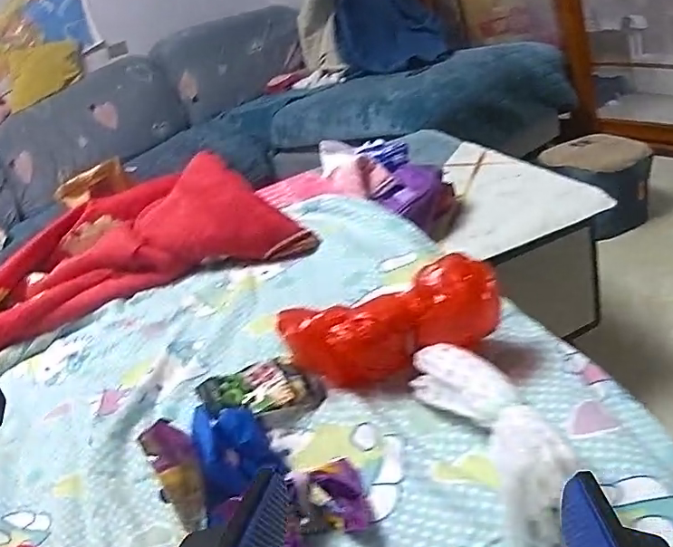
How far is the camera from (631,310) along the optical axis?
1.17 metres

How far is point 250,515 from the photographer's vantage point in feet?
0.31

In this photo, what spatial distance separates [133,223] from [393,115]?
1.22 m

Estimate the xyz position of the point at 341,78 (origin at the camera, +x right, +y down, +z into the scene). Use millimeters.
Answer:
(-1, -886, 2419)

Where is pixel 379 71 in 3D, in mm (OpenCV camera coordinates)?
(161, -864, 2266)

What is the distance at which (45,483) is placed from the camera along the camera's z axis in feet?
1.16

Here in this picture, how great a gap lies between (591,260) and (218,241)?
2.000 ft

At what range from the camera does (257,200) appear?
56.1 centimetres

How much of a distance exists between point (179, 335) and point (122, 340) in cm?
7.2

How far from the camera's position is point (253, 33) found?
2893mm

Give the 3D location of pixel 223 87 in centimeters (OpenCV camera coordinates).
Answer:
(-61.5, -98.3, 278.6)

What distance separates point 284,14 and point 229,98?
0.69 meters

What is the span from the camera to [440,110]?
5.458 feet

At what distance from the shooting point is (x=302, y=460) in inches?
11.84

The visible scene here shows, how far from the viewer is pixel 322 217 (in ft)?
1.98

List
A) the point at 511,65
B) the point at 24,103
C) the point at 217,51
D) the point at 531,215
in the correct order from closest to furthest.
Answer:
the point at 531,215
the point at 511,65
the point at 24,103
the point at 217,51

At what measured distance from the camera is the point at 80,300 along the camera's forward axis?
581 mm

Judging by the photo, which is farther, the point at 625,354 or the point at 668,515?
the point at 625,354

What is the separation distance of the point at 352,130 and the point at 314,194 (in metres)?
1.16

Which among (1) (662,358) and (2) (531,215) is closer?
(2) (531,215)

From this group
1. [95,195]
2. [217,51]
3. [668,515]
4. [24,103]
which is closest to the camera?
[668,515]

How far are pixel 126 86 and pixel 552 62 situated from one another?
197.2 centimetres
